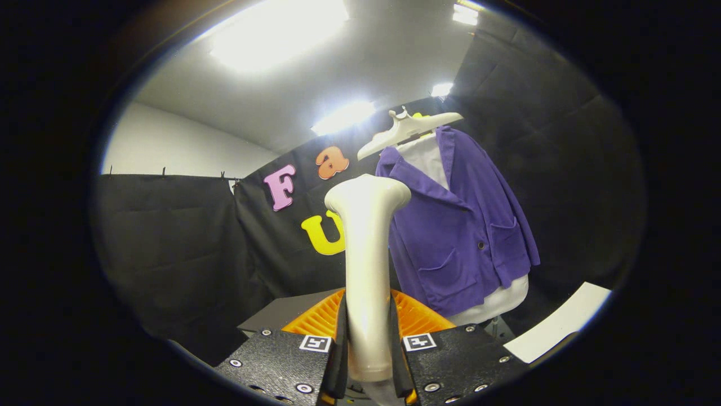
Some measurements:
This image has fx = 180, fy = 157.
how far away is the white torso form from the camera in this shot
I need it in cm. Roughly is fine. Around 40 centimeters.
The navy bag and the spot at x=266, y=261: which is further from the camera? Not visible.
At which pixel can you see a cream-white garment steamer, and how far away, in cm? x=367, y=254, 13 centimeters
